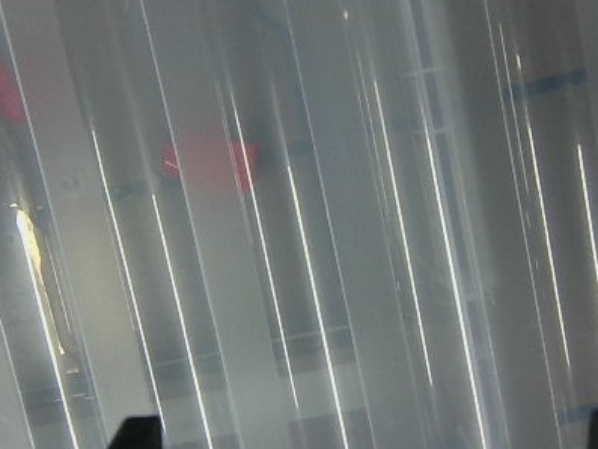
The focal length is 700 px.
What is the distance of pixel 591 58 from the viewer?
465 millimetres

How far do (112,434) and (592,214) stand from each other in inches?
13.56

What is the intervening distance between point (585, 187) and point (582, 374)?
0.450 ft

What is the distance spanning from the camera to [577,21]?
0.461 metres

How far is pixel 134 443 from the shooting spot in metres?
0.136

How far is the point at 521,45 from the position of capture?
46.5 centimetres

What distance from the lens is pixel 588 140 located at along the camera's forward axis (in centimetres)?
47.6

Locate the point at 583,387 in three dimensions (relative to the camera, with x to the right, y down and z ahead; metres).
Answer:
(0.208, 0.119, 0.510)

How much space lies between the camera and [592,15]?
1.508 feet

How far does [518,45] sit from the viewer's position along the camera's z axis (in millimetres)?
465

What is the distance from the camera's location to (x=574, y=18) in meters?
0.460

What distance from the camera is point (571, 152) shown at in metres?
0.478

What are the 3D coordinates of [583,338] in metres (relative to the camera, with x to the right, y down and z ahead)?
(0.206, 0.082, 0.503)

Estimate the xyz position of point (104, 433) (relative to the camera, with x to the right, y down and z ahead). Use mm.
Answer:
(-97, 104, 362)
